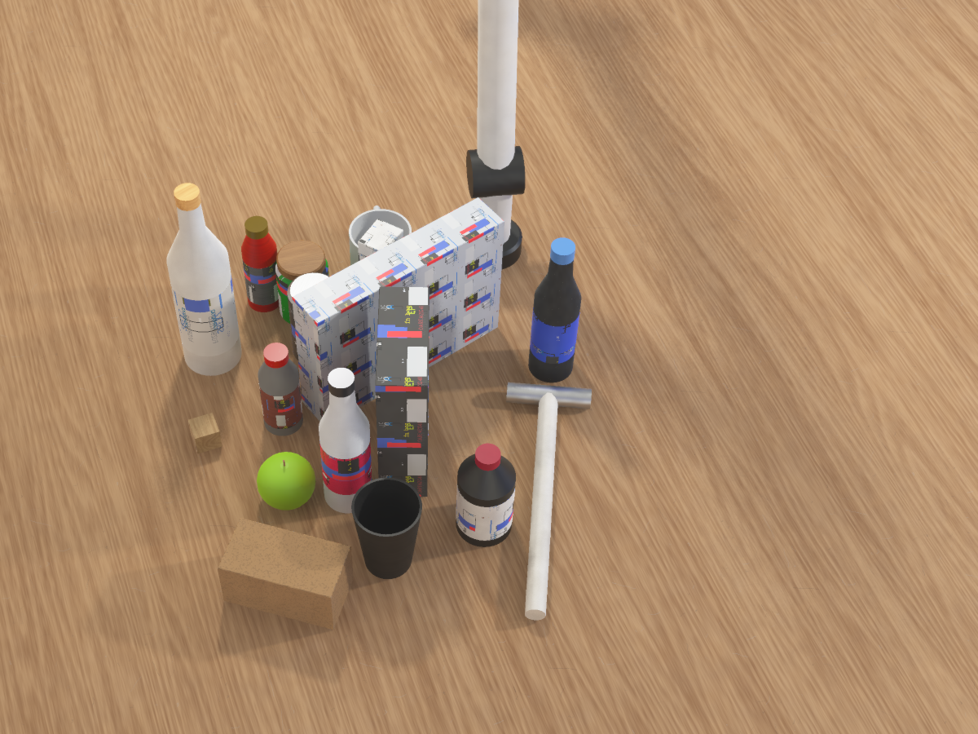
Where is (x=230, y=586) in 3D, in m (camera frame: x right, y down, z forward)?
(-0.301, 0.255, 1.770)

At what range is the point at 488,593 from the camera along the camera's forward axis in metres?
1.82

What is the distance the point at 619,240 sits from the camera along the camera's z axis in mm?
2197

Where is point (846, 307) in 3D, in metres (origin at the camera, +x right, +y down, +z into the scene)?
(0.500, -0.084, 2.132)

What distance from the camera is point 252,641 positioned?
69.69 inches

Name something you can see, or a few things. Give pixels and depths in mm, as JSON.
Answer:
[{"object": "box", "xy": [286, 573], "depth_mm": 1743}, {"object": "bottle", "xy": [555, 316], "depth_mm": 1924}]

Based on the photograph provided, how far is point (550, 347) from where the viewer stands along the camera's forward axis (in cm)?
197.2

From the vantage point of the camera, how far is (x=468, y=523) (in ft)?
6.02

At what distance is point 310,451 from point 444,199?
487 millimetres

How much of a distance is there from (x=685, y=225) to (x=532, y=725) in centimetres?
82.6

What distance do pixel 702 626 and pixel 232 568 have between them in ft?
1.82

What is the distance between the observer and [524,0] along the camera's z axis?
2537mm

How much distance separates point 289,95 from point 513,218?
16.91 inches

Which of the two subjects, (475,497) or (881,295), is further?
(881,295)

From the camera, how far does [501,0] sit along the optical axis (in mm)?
1858

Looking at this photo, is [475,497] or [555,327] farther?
[555,327]

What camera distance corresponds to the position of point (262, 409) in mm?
1982
